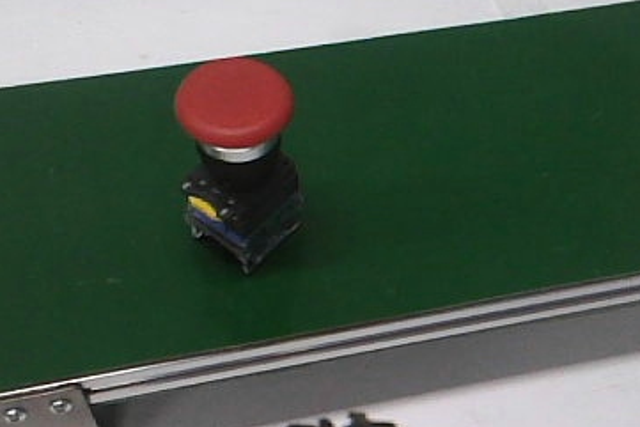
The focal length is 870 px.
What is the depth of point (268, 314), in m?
0.320
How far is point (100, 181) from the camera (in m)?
0.352
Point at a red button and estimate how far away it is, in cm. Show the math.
Location: (236, 100)
Edge pixels: (176, 103), (293, 103)
Size in the image = 293 − 176 = 117 px
True size ≈ 3.7 cm
Distance = focal length × true size / size in the image = 870 × 3.7 / 117 = 27.5 cm
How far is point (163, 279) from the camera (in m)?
0.327
